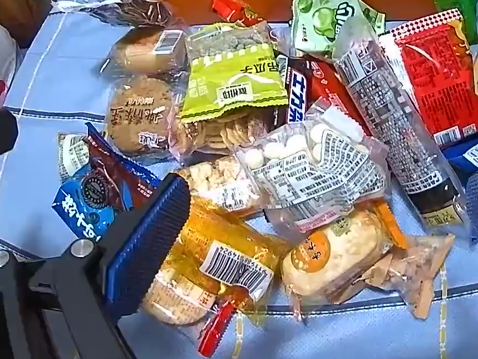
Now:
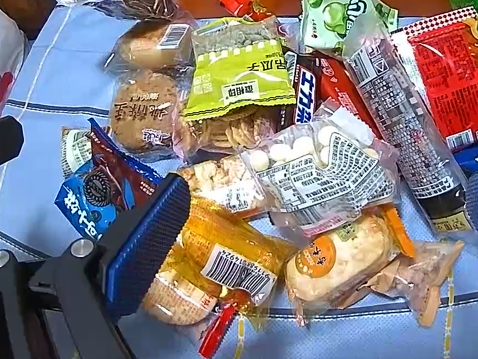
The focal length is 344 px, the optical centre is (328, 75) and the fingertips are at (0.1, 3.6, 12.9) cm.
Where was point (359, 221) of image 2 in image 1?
[352, 215]
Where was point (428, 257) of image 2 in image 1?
[420, 250]
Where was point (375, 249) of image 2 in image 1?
[368, 243]
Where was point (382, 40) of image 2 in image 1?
[370, 42]
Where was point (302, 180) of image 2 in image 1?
[296, 176]
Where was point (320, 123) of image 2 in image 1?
[312, 121]
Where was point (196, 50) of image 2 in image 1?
[190, 55]
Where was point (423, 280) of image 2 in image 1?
[416, 272]
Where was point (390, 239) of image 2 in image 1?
[383, 233]
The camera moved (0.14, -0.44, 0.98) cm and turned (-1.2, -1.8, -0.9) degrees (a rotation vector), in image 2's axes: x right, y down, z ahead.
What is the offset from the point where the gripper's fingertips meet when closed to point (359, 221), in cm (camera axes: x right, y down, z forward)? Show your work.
In image 1: (352, 215)
Lens distortion: significant, but it mostly cancels in the depth
Without the rotation = (352, 215) rotated by (1.2, 1.8, 0.9) degrees = (361, 207)
Shift in y = 207 − 221 = -14 px
Pixels from centre = 207 − 75 = 132 px
Depth = (focal length × move down − pixels from centre × move ahead) ÷ shift = (344 × (-0.44) − 132 × 0.98) ÷ (-14) = (-151.36 − 129.36) ÷ (-14) = -280.72 ÷ (-14) = 20.1 cm
Right of the camera ≈ 2.0 cm
Down from the camera ≈ 9.1 cm
Offset = (right, down, depth) − fingertips = (2.0, 9.1, 20.1) − (0.1, 3.6, 12.9) = (1.9, 5.5, 7.2) cm
Between the fingers? no
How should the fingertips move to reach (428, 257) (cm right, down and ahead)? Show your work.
In image 1: (420, 250)
Lens distortion: too large to triangulate
Estimated depth ≈ 19.7 cm
Right of the camera ≈ 6.6 cm
Down from the camera ≈ 11.9 cm
Offset = (right, down, depth) − fingertips = (6.6, 11.9, 19.7) − (0.1, 3.6, 12.9) = (6.5, 8.3, 6.8) cm
Between the fingers? no
